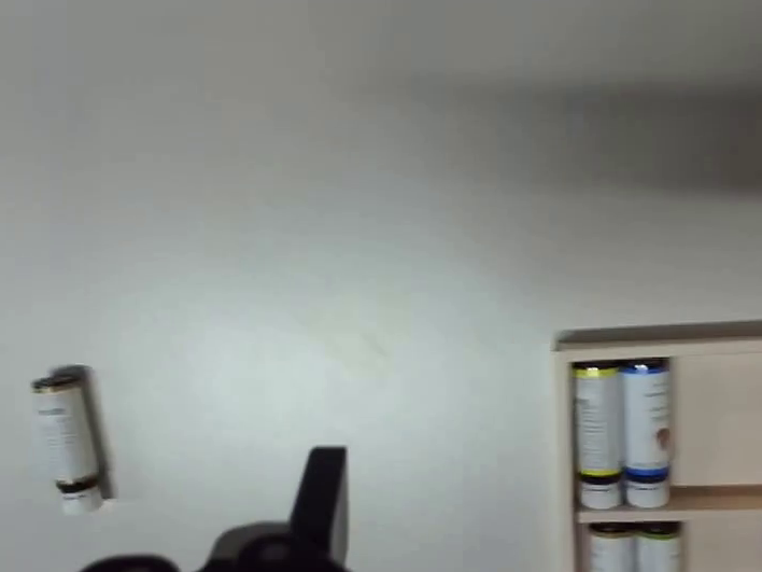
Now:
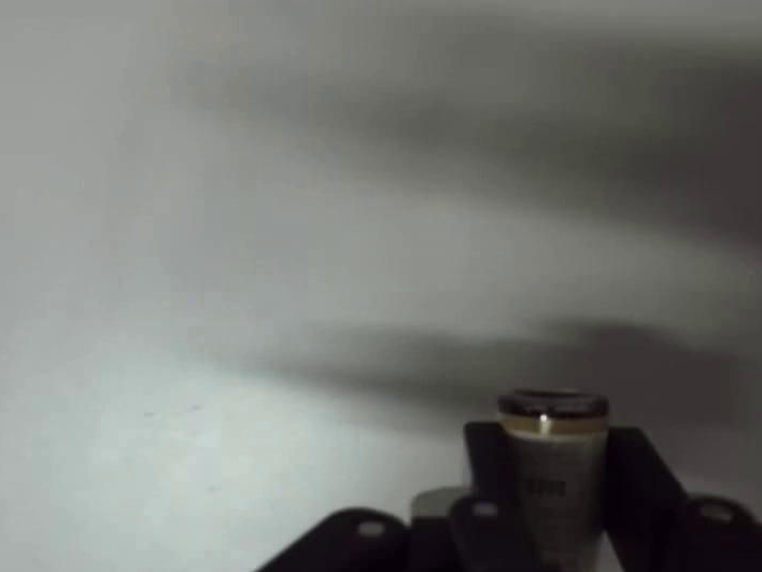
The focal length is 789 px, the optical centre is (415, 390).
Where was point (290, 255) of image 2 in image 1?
[136, 429]
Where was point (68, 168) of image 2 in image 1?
[18, 395]
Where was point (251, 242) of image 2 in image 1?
[115, 424]
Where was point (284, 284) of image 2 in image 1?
[136, 444]
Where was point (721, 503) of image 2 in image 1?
on the gripper
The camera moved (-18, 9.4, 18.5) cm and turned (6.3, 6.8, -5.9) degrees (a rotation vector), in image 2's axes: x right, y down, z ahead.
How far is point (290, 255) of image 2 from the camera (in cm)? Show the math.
Same point in image 1: (136, 429)
Lens distortion: small
Corrected for the turn = (136, 429) rotated by (-6.3, -6.8, 5.9) degrees = (15, 485)
Shift in x = 15 - 290 = -275 px
Pixels from centre = 15 - 415 = -400 px
Depth = (focal length * move right - pixels from centre * move ahead) / shift = (789 * (-18) - (-400) * 18.5) / (-275) = (-14202 - (-7400)) / (-275) = -6802 / (-275) = 24.7 cm
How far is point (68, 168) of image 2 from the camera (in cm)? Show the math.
Same point in image 1: (18, 395)
Lens distortion: small
Corrected for the turn = (18, 395) rotated by (-6.3, -6.8, 5.9) degrees = (-112, 436)
Shift in y = 436 - 168 = 268 px
Pixels from centre = 436 - 390 = 46 px
Depth = (focal length * move down - pixels from centre * move ahead) / shift = (789 * 9.4 - 46 * 18.5) / 268 = (7416.6 - 851) / 268 = 6565.6 / 268 = 24.5 cm
